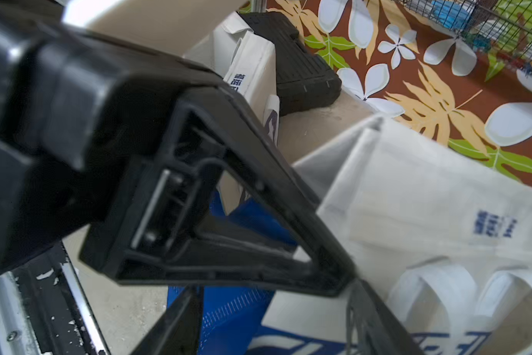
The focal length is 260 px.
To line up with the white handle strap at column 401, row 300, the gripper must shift right.
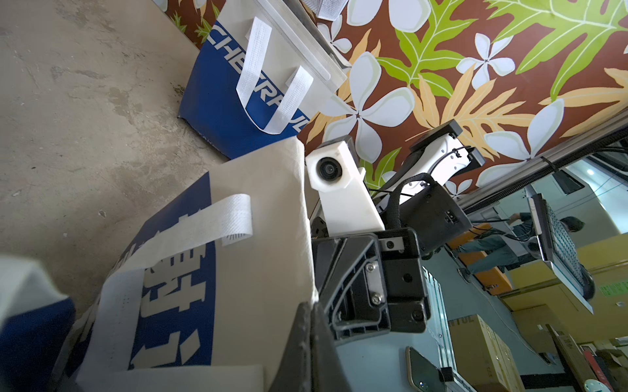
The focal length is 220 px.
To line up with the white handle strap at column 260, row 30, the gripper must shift left.
